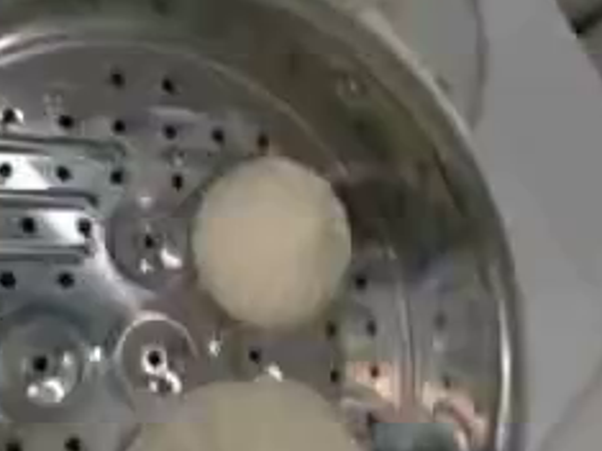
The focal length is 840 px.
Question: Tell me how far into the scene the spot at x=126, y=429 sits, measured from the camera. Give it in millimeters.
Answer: 343 mm

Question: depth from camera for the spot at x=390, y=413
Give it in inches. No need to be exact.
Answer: 16 in

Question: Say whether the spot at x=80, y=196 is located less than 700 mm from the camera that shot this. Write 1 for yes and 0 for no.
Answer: 1

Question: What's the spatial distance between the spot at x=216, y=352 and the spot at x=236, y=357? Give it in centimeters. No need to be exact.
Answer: 1 cm

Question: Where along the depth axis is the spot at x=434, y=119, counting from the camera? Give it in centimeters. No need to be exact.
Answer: 37 cm

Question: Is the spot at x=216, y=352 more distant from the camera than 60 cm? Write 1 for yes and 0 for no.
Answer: 0

